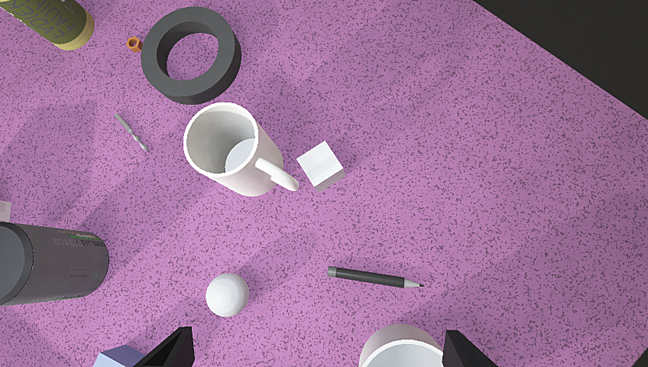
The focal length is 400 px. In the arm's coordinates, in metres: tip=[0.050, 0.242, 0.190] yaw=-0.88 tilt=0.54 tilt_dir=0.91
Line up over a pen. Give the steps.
Pen: at (370, 277)
Going straight down, the gripper lands at: (355, 292)
Gap right in the image ≈ 0.016 m
Gap up in the image ≈ 0.015 m
Image right, in the arm's axes = (cos(yaw), sin(yaw)) = (cos(-0.88), sin(-0.88)) = (0.637, -0.771)
Image up, in the arm's axes = (-sin(yaw), cos(yaw)) = (0.771, 0.637)
Move = gap right · image right + gap up · image up = 0.016 · (0.637, -0.771) + 0.015 · (0.771, 0.637) = (0.022, -0.003) m
Goal = tip + move = (0.050, 0.242) + (0.022, -0.003) = (0.072, 0.239) m
Length of the move = √(0.022² + (-0.003)²) = 0.022 m
Already lined up (within 0.02 m)? 0.022 ≥ 0.02, so no
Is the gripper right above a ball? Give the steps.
Ball: at (227, 294)
Going straight down, the gripper lands at: (355, 292)
Gap right in the image ≈ -0.121 m
Gap up in the image ≈ -0.001 m
Image right, in the arm's axes = (cos(yaw), sin(yaw)) = (cos(-0.88), sin(-0.88)) = (0.637, -0.771)
Image up, in the arm's axes = (-sin(yaw), cos(yaw)) = (0.771, 0.637)
Move = gap right · image right + gap up · image up = -0.121 · (0.637, -0.771) + (-0.001) · (0.771, 0.637) = (-0.078, 0.093) m
Goal = tip + move = (0.050, 0.242) + (-0.078, 0.093) = (-0.028, 0.335) m
Length of the move = √((-0.078)² + 0.093²) = 0.121 m
Lined up (within 0.02 m)? 0.121 ≥ 0.02, so no
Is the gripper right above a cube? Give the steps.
Cube: at (322, 167)
Going straight down, the gripper lands at: (355, 292)
Gap right in the image ≈ -0.031 m
Gap up in the image ≈ 0.126 m
Image right, in the arm's axes = (cos(yaw), sin(yaw)) = (cos(-0.88), sin(-0.88)) = (0.637, -0.771)
Image up, in the arm's axes = (-sin(yaw), cos(yaw)) = (0.771, 0.637)
Move = gap right · image right + gap up · image up = -0.031 · (0.637, -0.771) + 0.126 · (0.771, 0.637) = (0.077, 0.104) m
Goal = tip + move = (0.050, 0.242) + (0.077, 0.104) = (0.127, 0.346) m
Length of the move = √(0.077² + 0.104²) = 0.129 m
Lined up (within 0.02 m)? 0.129 ≥ 0.02, so no
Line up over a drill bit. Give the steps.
Drill bit: at (131, 131)
Going straight down, the gripper lands at: (355, 292)
Gap right in the image ≈ -0.266 m
Gap up in the image ≈ 0.181 m
Image right, in the arm's axes = (cos(yaw), sin(yaw)) = (cos(-0.88), sin(-0.88)) = (0.637, -0.771)
Image up, in the arm's axes = (-sin(yaw), cos(yaw)) = (0.771, 0.637)
Move = gap right · image right + gap up · image up = -0.266 · (0.637, -0.771) + 0.181 · (0.771, 0.637) = (-0.030, 0.320) m
Goal = tip + move = (0.050, 0.242) + (-0.030, 0.320) = (0.020, 0.562) m
Length of the move = √((-0.030)² + 0.320²) = 0.321 m
Already lined up (within 0.02 m)? 0.321 ≥ 0.02, so no
